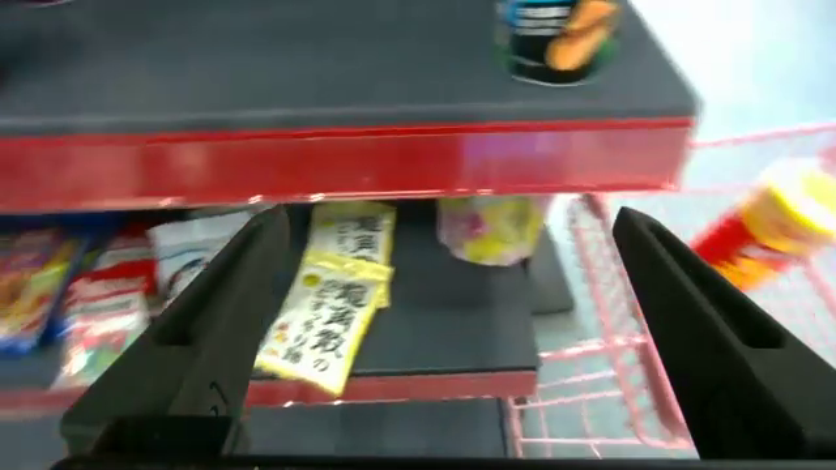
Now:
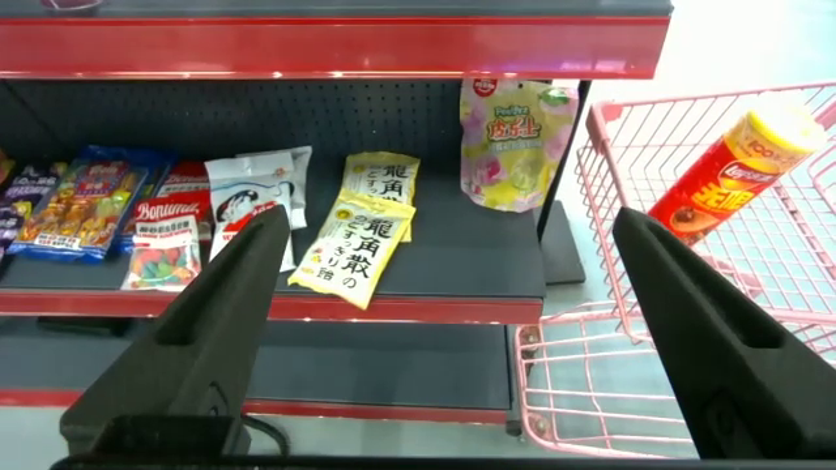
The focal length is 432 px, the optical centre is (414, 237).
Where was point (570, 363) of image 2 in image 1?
[565, 406]
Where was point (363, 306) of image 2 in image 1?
[338, 390]
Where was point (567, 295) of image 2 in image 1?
[557, 323]
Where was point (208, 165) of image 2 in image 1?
[154, 230]
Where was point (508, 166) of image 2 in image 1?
[492, 220]
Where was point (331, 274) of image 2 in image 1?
[298, 356]
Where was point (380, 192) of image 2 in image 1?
[352, 250]
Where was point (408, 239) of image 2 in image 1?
[386, 304]
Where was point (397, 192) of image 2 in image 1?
[371, 249]
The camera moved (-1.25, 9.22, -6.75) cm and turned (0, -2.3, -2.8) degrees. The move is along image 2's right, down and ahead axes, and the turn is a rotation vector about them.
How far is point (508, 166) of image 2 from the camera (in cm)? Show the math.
In image 1: (492, 220)
Lens distortion: small
Corrected for the turn = (492, 220) rotated by (0, 2.3, 2.8) degrees = (511, 224)
Disparity in y = 224 − 166 = 58 px
Pixels from centre = 224 − 237 = -13 px
Depth = (focal length × move down − pixels from centre × move ahead) / disparity = (432 × 9.22 − (-13) × (-6.75)) / 58 = (3983.04 − 87.75) / 58 = 3895.29 / 58 = 67.2 cm
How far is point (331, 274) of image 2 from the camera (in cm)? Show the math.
In image 1: (298, 356)
Lens distortion: small
Corrected for the turn = (298, 356) rotated by (0, 2.3, 2.8) degrees = (311, 349)
Disparity in y = 349 − 274 = 75 px
Pixels from centre = 349 − 237 = 112 px
Depth = (focal length × move down − pixels from centre × move ahead) / disparity = (432 × 9.22 − 112 × (-6.75)) / 75 = (3983.04 − (-756)) / 75 = 4739.04 / 75 = 63.2 cm
